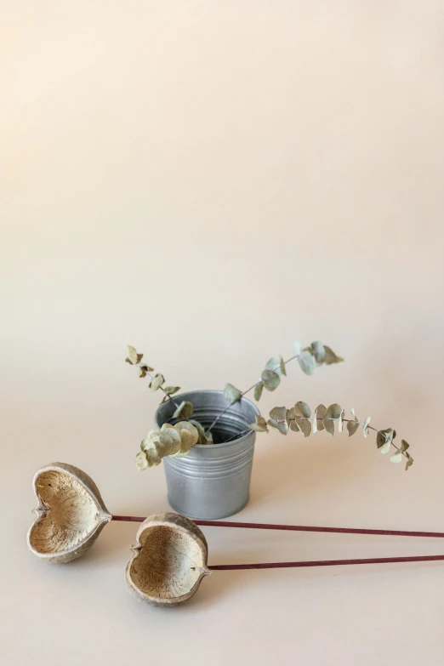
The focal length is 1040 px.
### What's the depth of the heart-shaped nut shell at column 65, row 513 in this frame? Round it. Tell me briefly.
Roughly 109 centimeters from the viewpoint.

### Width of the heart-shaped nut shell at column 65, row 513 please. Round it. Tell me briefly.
Close to 10 centimeters.

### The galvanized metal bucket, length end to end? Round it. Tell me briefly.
It measures roughly 14 centimeters.

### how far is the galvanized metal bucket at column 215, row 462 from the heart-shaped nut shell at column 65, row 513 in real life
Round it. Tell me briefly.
About 17 centimeters apart.

